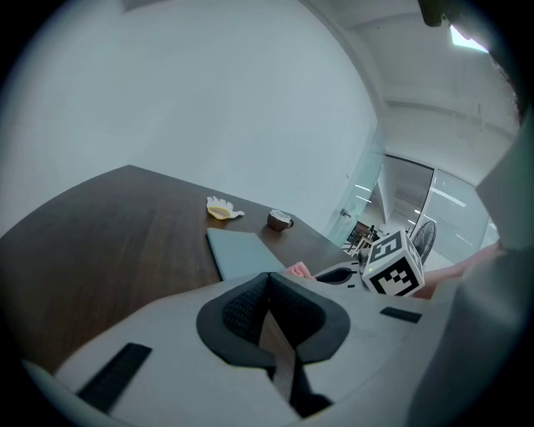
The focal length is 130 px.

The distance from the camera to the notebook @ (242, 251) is 0.287 m.
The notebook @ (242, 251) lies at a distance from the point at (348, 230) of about 2.198 m.
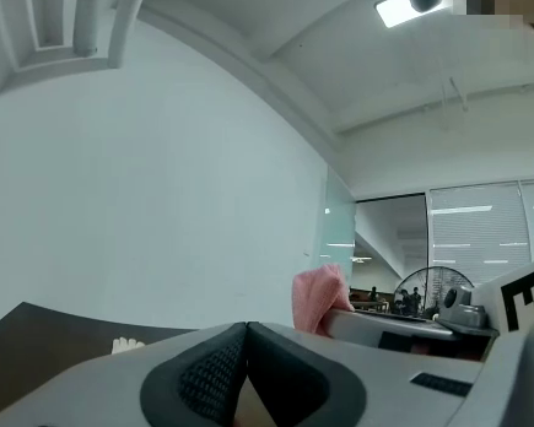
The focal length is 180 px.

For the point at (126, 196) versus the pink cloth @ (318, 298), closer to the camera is the pink cloth @ (318, 298).
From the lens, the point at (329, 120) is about 2.856 m away.
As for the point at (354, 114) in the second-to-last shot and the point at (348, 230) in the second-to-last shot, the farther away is the point at (348, 230) in the second-to-last shot.
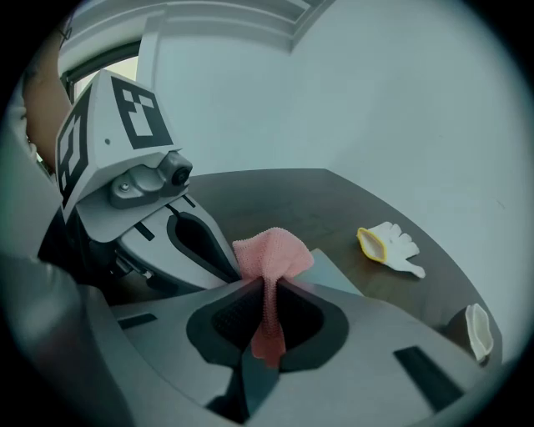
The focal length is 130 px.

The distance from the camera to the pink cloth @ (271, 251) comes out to 0.114 m.
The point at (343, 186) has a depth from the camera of 0.463 m.
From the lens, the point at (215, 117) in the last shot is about 0.396 m away.
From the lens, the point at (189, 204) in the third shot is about 0.120 m away.
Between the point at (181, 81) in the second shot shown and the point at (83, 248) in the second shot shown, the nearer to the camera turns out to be the point at (83, 248) in the second shot shown.
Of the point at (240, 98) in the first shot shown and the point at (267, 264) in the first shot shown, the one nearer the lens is the point at (267, 264) in the first shot shown.
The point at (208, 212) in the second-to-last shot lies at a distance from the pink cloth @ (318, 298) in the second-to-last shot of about 1.017 m.
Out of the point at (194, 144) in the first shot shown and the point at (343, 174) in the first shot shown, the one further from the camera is the point at (343, 174) in the first shot shown.
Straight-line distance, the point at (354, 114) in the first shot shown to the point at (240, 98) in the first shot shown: 1.334 m.
